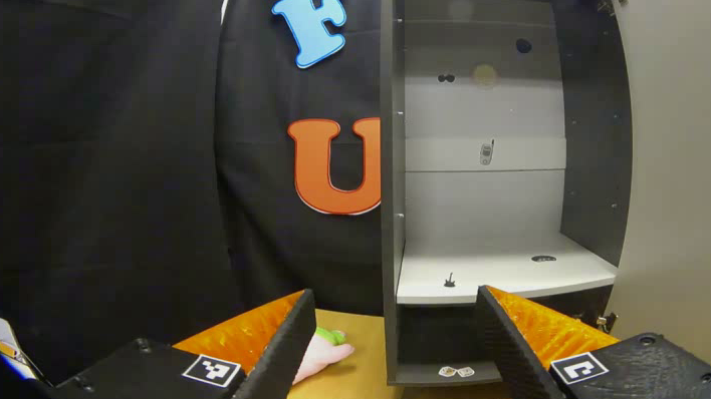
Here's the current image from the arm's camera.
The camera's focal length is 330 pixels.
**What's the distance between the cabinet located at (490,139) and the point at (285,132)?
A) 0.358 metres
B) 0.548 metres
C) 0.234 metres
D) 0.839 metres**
B

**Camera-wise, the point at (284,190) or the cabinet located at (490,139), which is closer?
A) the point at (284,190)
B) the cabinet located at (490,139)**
B

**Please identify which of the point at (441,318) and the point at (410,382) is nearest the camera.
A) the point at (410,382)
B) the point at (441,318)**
A

